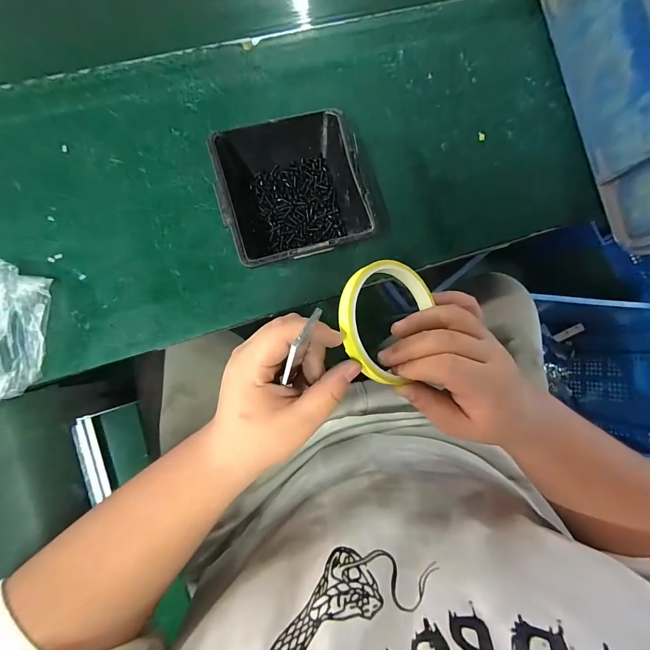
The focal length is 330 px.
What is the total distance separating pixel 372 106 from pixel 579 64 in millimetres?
230

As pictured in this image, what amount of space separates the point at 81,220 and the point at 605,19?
1.793 ft

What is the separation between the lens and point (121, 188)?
12.45 inches

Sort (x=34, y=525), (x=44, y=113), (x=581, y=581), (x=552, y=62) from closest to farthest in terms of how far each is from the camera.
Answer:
(x=581, y=581), (x=34, y=525), (x=44, y=113), (x=552, y=62)

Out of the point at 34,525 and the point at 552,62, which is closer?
the point at 34,525

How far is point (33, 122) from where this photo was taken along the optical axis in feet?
1.013

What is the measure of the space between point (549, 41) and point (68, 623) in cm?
68.4

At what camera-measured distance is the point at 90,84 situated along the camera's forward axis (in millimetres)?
320

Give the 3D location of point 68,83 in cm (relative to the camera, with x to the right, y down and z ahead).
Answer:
(-25.0, -23.6, 31.8)

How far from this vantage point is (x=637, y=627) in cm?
17.2

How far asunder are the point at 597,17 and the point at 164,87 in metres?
0.443

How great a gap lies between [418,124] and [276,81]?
0.515 ft

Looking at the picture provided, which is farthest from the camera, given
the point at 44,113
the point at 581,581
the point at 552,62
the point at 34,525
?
the point at 552,62

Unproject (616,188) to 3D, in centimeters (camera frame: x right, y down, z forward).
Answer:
(30.6, -14.3, 34.2)

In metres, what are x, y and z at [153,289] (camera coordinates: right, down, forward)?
(-0.163, -0.034, 0.310)

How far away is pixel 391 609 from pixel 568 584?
10.9cm

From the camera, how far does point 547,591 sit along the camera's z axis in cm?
19.5

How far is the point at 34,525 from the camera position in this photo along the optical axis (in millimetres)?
283

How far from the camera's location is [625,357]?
95.2cm

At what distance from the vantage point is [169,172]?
324mm

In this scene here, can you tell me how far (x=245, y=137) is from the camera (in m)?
0.298

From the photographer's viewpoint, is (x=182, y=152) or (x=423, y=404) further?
(x=182, y=152)
